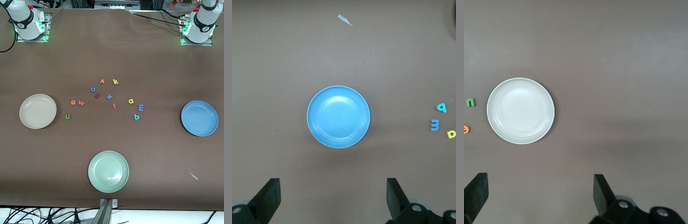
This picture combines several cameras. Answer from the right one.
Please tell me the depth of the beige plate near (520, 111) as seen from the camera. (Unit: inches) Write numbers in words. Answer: twenty-two inches
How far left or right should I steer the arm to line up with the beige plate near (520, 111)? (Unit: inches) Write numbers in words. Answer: left three inches
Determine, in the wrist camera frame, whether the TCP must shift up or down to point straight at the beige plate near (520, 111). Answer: up
